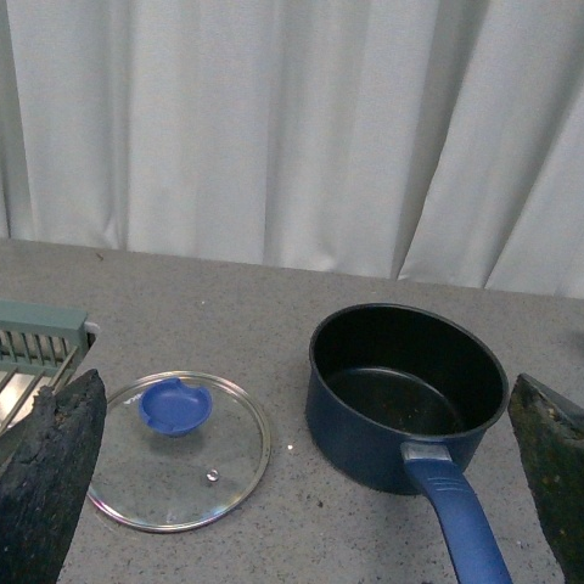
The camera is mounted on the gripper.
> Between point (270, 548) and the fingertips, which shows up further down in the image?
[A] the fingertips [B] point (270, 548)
B
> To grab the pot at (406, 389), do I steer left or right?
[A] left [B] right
B
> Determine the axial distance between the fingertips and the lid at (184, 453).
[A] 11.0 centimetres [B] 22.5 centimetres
B
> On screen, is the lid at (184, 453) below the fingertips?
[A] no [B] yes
B
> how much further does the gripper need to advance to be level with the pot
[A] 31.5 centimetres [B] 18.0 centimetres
A
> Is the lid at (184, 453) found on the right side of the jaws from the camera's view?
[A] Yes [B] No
B
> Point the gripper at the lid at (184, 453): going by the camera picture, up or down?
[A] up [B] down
B
